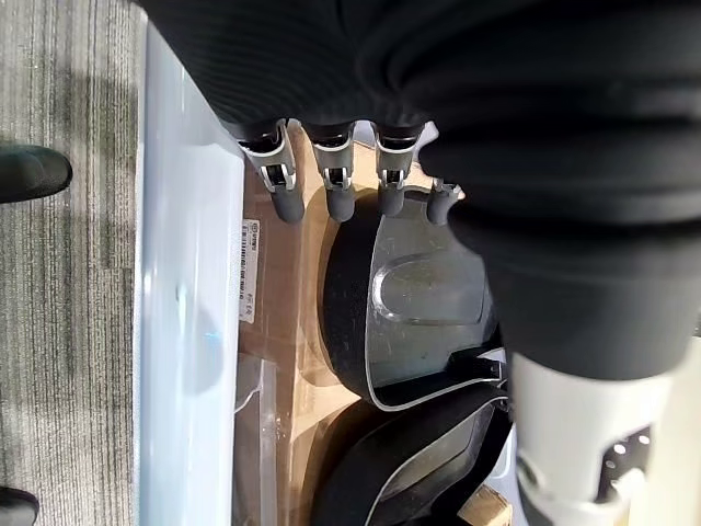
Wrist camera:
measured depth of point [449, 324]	33.5 cm.
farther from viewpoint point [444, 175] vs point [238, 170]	Point [238, 170].
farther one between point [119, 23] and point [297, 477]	Point [119, 23].
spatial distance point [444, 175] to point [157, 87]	11.3 cm.
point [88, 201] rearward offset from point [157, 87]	43.6 cm.
